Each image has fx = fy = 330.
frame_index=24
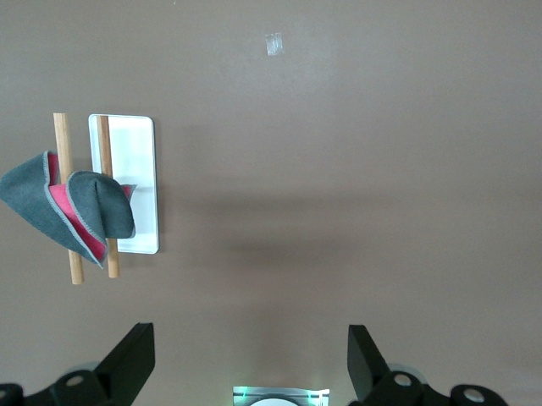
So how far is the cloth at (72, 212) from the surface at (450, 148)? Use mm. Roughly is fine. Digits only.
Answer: 560
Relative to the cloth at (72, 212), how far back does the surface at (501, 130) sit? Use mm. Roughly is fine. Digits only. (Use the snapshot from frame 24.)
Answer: 87
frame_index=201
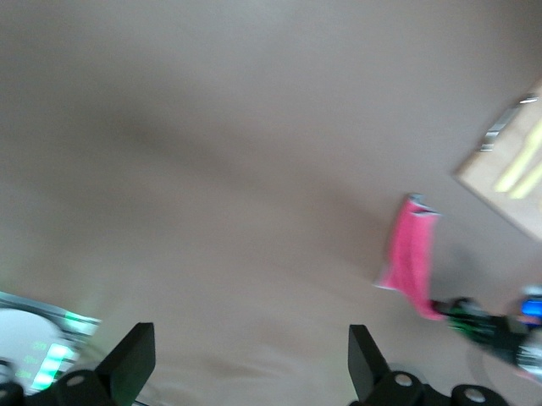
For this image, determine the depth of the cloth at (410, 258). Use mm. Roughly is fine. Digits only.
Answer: 654
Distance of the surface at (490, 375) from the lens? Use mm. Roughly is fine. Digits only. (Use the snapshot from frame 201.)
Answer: 1029
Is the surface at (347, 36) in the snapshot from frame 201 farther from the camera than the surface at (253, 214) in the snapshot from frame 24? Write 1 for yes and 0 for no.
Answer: 0
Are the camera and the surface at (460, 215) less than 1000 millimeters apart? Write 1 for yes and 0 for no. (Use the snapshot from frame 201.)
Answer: 1
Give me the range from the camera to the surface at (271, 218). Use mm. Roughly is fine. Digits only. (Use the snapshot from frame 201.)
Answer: 573
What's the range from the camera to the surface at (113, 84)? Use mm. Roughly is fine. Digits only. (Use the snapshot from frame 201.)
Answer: 422
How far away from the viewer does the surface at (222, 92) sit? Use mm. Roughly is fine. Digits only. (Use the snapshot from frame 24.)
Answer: 519
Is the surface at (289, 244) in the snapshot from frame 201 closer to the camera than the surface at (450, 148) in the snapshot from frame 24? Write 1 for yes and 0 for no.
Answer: 0
